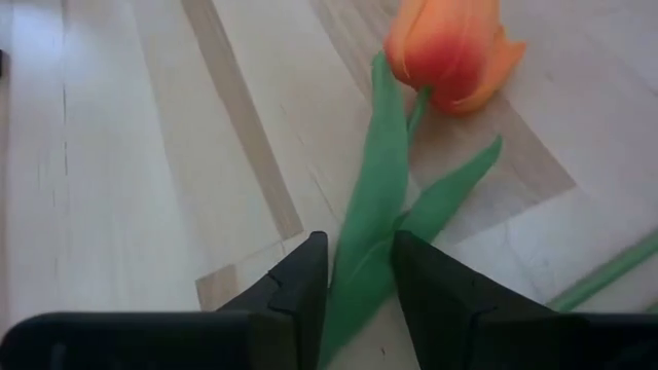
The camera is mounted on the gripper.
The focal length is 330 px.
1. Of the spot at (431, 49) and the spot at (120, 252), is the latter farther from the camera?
yes
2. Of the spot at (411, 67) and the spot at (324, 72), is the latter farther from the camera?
yes
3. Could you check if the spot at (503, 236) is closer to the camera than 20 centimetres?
yes
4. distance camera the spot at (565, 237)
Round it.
10 centimetres
